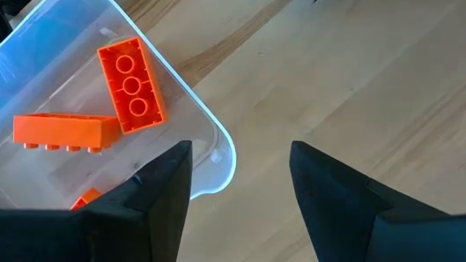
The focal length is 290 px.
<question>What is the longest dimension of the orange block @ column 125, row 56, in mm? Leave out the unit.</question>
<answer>63</answer>
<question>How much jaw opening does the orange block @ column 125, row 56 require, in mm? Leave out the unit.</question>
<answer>34</answer>
